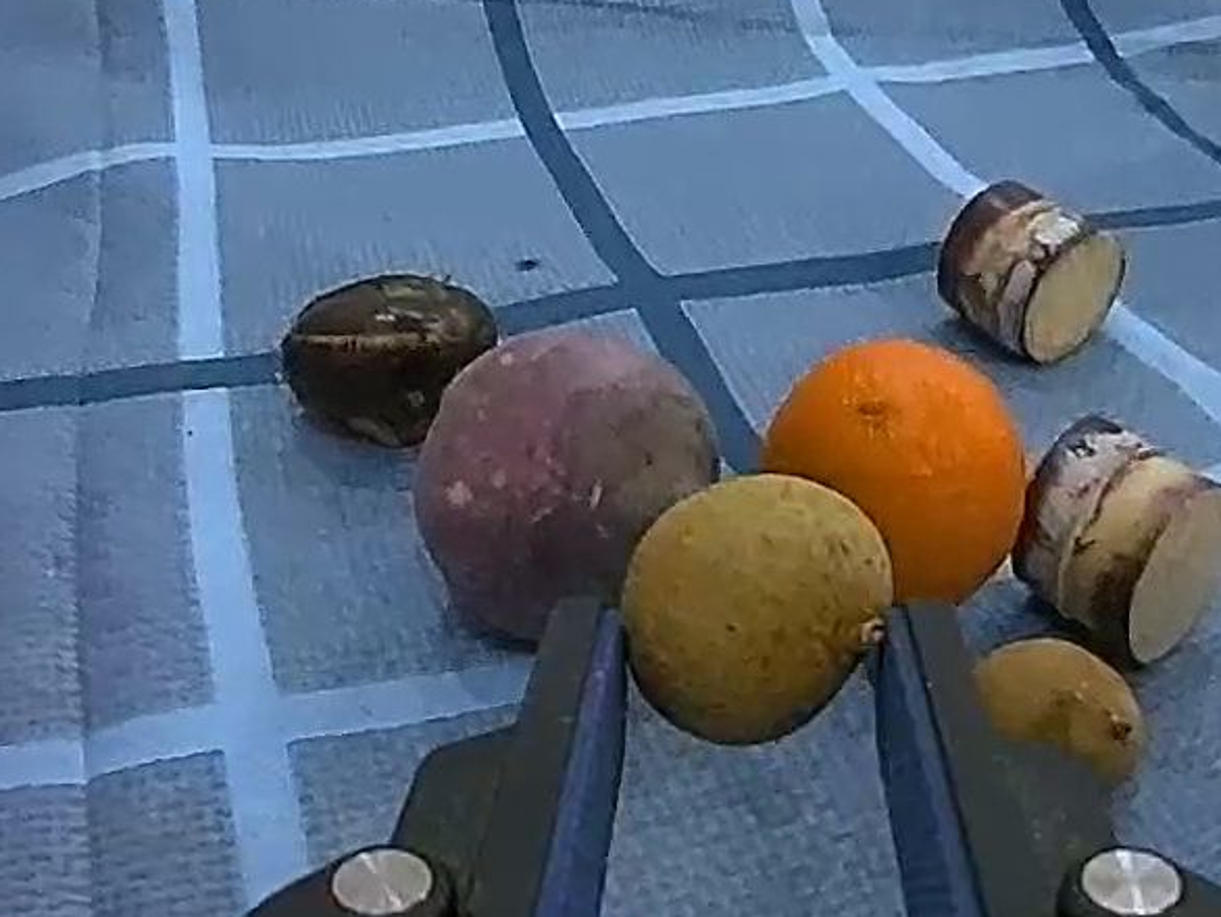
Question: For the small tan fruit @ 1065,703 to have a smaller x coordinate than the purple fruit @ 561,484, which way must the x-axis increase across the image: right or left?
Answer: left

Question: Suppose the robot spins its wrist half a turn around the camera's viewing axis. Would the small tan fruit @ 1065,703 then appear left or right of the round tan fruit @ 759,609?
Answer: left

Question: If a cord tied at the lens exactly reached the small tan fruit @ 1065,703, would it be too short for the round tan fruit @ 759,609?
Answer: no

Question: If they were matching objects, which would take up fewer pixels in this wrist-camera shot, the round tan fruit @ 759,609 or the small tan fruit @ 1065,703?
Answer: the small tan fruit

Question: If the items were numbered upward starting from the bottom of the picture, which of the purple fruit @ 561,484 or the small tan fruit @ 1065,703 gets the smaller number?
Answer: the small tan fruit

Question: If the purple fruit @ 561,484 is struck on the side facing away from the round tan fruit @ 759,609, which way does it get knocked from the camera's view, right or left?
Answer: right

